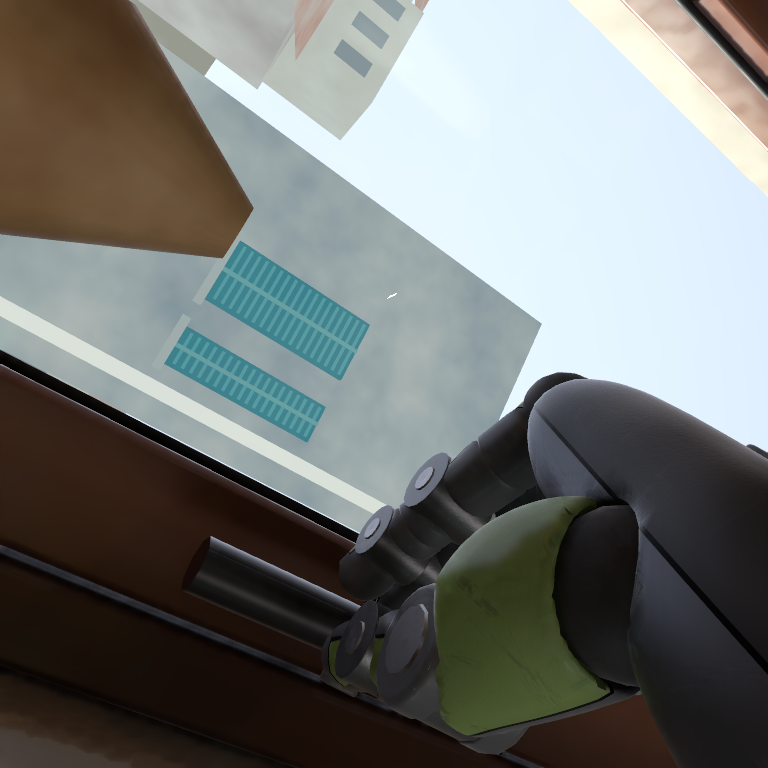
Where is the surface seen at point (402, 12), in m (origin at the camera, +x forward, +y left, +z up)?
(10.390, -0.307, 6.162)

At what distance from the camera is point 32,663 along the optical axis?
195 mm

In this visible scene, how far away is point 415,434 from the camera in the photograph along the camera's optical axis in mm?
5681

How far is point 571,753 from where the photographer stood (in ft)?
0.884

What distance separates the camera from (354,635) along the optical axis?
0.142m

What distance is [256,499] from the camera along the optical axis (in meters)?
0.221

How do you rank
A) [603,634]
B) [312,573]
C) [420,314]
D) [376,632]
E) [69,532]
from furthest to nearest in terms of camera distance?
[420,314] → [312,573] → [69,532] → [376,632] → [603,634]

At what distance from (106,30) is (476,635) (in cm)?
10.9

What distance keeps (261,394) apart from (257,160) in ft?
6.406

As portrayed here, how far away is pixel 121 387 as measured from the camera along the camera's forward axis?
4705 millimetres

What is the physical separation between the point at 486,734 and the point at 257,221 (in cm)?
538.0

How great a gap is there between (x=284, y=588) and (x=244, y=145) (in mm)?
5510

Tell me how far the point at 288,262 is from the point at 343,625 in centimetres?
529.5

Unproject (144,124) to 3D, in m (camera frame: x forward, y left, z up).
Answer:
(0.104, 0.040, 0.043)

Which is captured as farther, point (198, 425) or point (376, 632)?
point (198, 425)

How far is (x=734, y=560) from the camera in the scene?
6.7 centimetres

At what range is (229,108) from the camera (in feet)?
16.860

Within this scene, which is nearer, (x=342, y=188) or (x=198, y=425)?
(x=198, y=425)

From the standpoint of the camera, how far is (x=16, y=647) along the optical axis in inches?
7.61

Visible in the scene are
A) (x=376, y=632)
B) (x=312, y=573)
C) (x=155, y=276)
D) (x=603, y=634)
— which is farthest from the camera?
(x=155, y=276)

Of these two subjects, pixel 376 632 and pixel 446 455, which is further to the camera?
pixel 446 455

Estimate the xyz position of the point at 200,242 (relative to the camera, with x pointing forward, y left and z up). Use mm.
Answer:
(119, 35, 27)
